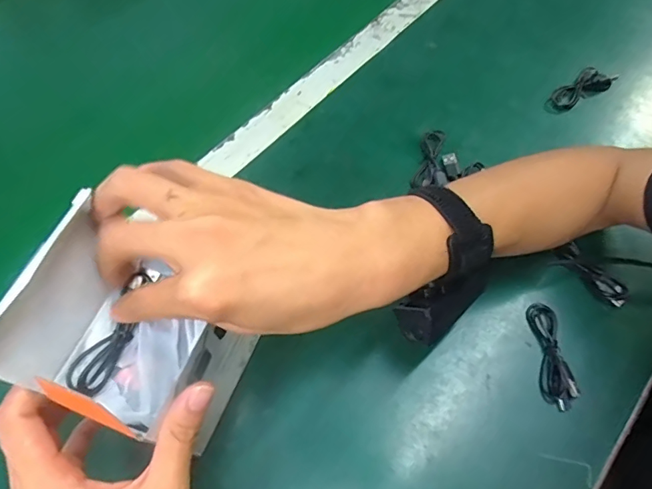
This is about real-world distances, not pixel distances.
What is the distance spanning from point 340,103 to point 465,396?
323 millimetres

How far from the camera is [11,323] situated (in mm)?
236

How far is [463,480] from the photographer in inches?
12.90

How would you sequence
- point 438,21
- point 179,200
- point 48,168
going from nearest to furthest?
point 179,200 → point 438,21 → point 48,168

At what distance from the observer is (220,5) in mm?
922

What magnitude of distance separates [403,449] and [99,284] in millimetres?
233

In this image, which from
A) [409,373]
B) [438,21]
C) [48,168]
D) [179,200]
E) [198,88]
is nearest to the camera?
[179,200]

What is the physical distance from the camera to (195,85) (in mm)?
964

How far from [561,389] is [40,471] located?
0.334 metres

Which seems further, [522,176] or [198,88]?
[198,88]

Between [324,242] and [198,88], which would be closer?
[324,242]

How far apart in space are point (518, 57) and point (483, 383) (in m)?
0.362

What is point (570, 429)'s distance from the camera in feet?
1.103

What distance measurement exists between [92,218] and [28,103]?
0.669 meters

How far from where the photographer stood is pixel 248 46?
3.283 feet

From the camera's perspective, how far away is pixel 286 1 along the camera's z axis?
3.329 ft

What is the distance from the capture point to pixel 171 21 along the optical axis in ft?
2.900

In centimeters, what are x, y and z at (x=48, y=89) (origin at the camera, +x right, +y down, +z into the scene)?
(-45.1, -25.4, 79.8)

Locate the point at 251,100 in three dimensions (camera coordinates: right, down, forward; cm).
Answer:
(-16.3, -31.9, 105.4)

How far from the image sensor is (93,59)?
0.827 metres

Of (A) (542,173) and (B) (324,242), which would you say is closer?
(B) (324,242)

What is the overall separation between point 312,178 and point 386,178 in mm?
70

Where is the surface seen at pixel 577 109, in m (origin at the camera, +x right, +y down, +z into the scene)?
(0.266, -0.143, 0.480)
